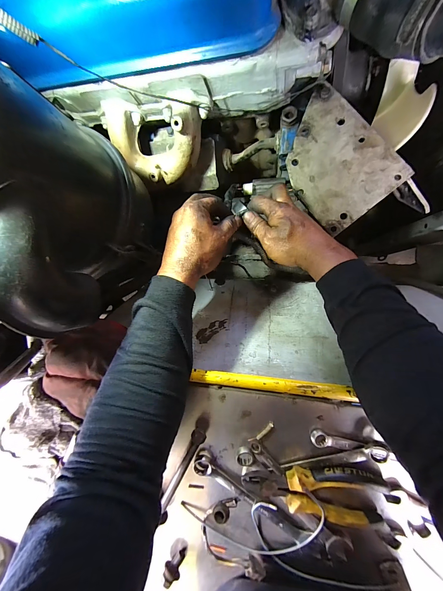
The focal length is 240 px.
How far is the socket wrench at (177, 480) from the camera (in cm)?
31.7
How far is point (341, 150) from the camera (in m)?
0.37
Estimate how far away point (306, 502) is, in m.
0.27
